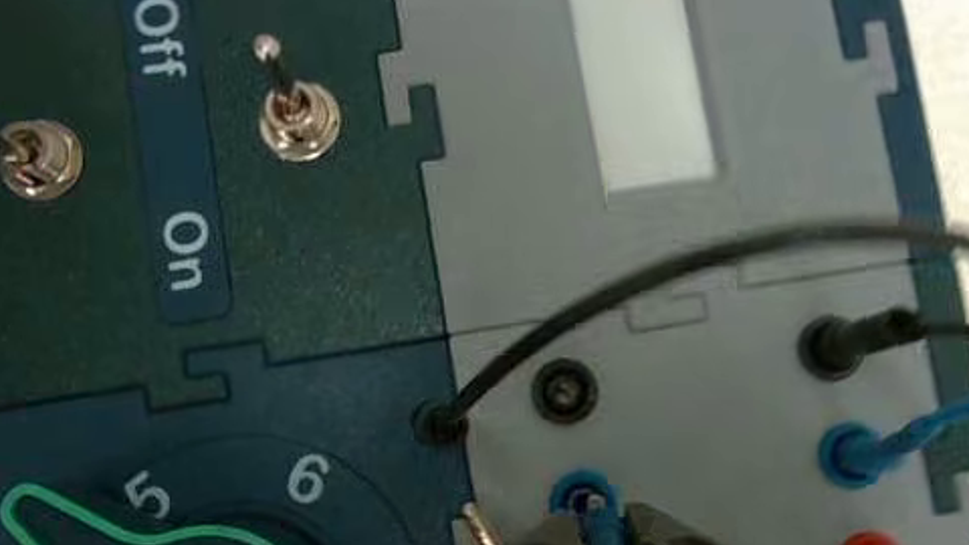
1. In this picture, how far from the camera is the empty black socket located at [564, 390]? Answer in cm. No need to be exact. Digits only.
18
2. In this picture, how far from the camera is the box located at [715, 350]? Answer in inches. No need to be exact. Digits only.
7
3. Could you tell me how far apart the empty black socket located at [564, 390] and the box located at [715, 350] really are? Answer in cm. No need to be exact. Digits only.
3
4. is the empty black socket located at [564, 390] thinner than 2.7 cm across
Yes
